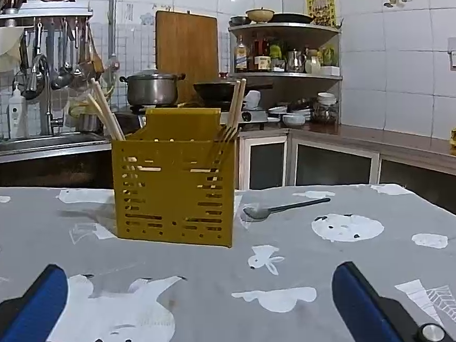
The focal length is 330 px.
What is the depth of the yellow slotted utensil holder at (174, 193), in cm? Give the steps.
True size ≈ 15.2 cm
Edge pixels: (112, 177), (235, 177)
Size in pixels = 235 - 112 = 123 px
Distance from the camera = focal length · true size / size in pixels = 330 · 15.2 / 123 = 40.8 cm
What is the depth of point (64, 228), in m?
0.429
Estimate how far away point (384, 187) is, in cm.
58.9
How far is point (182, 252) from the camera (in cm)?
37.8
